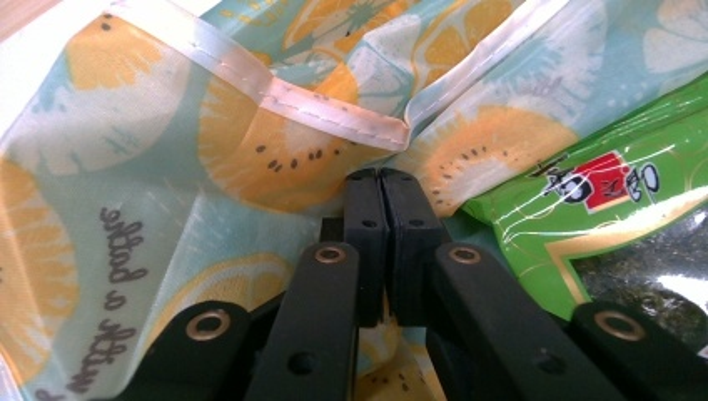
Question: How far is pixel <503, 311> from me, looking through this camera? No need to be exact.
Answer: 57mm

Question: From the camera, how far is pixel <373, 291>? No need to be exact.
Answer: 80mm

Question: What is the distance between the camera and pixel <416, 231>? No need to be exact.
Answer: 77mm

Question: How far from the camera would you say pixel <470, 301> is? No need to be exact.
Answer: 59mm

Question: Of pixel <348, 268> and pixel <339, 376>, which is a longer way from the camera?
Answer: pixel <348, 268>

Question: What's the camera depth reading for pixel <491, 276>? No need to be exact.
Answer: 65mm

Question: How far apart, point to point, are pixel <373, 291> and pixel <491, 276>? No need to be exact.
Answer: 26mm

